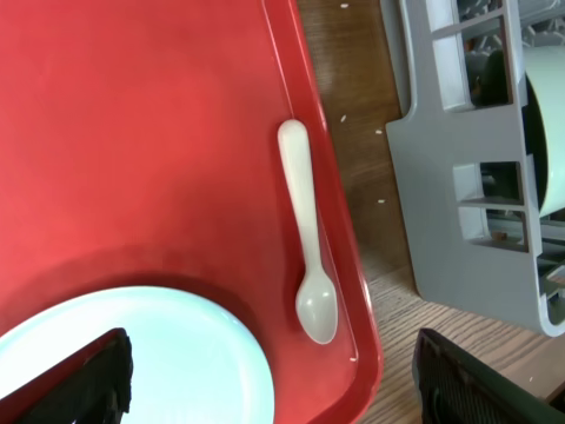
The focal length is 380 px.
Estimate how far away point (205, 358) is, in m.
0.242
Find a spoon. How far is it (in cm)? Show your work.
Pixel: (316, 295)
Opposite edges: (297, 120), (320, 343)
Size in pixels = √((320 - 297)² + (343 - 120)²) = 224 px
Real size ≈ 15.8 cm
Depth = focal length × real size / size in pixels = 380 × 15.8 / 224 = 26.8 cm
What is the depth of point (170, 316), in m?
0.225
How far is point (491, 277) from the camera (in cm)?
26.9
